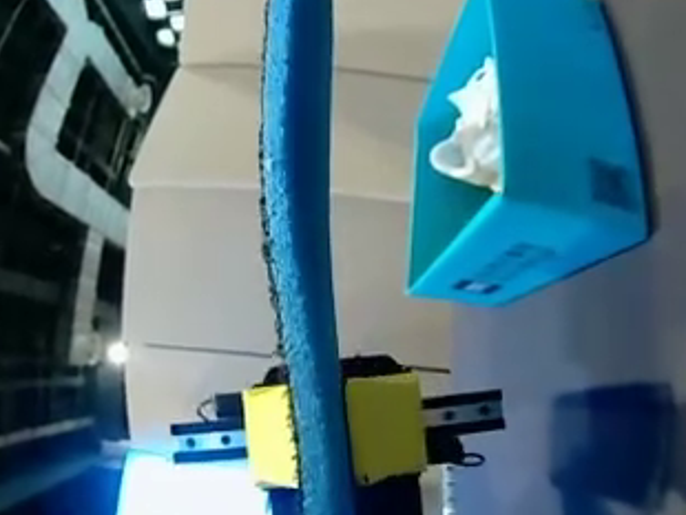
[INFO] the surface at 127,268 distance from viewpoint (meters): 1.86
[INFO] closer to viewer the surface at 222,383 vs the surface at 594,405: surface at 594,405
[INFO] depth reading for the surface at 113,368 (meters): 5.78
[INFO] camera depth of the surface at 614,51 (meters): 0.39
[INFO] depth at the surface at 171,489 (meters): 1.64
